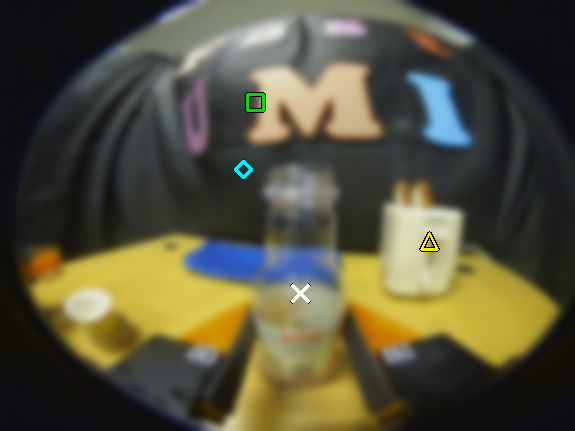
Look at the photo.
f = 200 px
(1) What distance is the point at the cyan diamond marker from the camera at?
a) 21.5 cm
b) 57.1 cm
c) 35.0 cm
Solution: b
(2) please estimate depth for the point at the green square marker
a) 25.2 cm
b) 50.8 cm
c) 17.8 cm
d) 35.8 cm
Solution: b
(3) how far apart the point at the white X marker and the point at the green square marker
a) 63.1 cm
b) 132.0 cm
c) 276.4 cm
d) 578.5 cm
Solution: a
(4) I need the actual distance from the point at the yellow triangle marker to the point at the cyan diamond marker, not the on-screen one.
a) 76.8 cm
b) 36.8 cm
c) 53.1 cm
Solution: c
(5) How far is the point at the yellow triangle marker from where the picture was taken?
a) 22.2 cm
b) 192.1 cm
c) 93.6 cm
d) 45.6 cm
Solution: a
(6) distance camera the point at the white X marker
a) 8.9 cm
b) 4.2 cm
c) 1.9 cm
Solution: a
